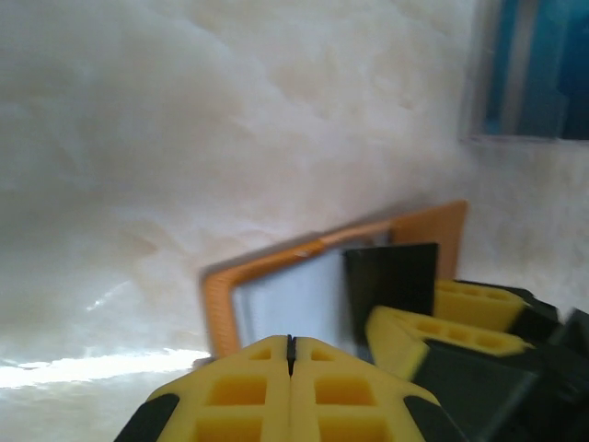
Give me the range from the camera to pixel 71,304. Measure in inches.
4.5 in.

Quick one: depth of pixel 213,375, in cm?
7.1 cm.

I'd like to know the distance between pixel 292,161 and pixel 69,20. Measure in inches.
3.4 in.

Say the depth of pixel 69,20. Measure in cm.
10.1 cm.

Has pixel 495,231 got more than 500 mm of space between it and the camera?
No.

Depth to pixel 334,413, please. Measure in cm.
5.8 cm.

